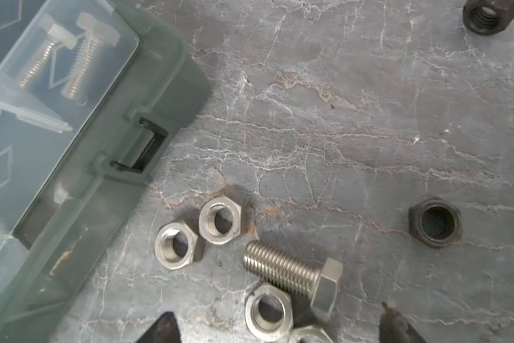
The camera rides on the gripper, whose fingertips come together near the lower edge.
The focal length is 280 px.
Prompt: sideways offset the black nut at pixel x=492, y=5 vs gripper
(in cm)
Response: right by 10.7 cm

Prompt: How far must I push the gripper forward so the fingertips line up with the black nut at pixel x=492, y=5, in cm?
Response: 9.5 cm

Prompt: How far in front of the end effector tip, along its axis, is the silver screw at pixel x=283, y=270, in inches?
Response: 1.6 in

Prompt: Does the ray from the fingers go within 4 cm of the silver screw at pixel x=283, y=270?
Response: yes

